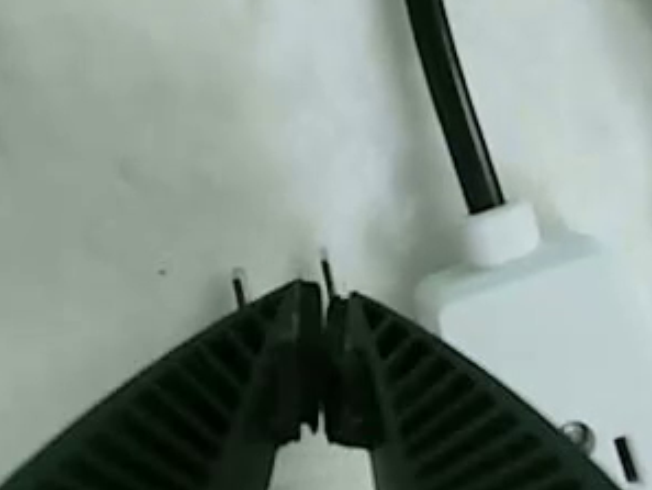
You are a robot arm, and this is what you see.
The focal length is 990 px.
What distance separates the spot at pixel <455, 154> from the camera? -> The camera is 14.2 cm from the spot at pixel <455, 154>.
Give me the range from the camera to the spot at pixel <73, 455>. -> The spot at pixel <73, 455> sits about 9.9 cm away.
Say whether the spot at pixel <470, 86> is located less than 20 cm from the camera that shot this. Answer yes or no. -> Yes
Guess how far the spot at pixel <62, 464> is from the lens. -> 9.8 cm from the camera.
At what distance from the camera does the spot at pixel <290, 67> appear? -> That's 14.7 cm.
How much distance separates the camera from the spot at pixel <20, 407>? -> 15.4 cm, roughly.
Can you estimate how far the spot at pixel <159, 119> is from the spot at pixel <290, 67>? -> roughly 2.1 cm
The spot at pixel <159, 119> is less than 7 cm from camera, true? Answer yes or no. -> No
